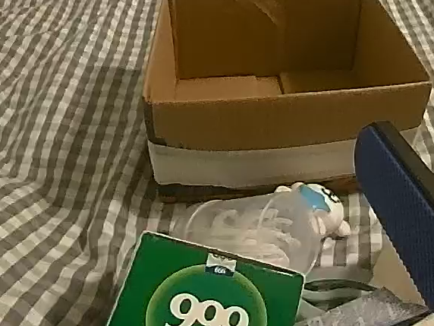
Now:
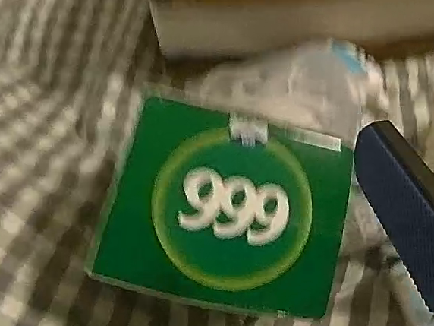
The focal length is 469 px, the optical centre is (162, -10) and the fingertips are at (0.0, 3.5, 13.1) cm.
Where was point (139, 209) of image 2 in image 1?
[134, 317]
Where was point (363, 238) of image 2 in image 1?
out of view
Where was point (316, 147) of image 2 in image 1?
[274, 277]
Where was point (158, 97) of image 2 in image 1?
[151, 233]
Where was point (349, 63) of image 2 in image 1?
[314, 202]
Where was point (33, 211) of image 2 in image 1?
[49, 310]
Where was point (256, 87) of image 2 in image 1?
[233, 219]
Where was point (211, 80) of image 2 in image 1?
[196, 213]
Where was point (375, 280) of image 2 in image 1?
out of view
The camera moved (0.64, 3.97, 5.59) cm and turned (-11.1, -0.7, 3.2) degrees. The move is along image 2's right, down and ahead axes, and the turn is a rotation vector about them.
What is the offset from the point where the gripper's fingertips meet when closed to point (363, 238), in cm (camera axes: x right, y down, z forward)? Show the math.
Same point in image 1: out of view, so can't triangulate
Estimated depth ≈ 19.5 cm
Right of the camera ≈ 10.1 cm
Down from the camera ≈ 12.4 cm
From the fingertips = (right, down, depth) - fingertips = (10.1, 12.4, 19.5) - (0.0, 3.5, 13.1) = (10.1, 8.9, 6.4) cm
Between the fingers? no
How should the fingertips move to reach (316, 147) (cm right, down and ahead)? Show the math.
Same point in image 1: (274, 277)
Lens distortion: too large to triangulate
Estimated depth ≈ 17.3 cm
Right of the camera ≈ 6.2 cm
Down from the camera ≈ 6.3 cm
From the fingertips = (right, down, depth) - fingertips = (6.2, 6.3, 17.3) - (0.0, 3.5, 13.1) = (6.2, 2.8, 4.2) cm
Between the fingers? no
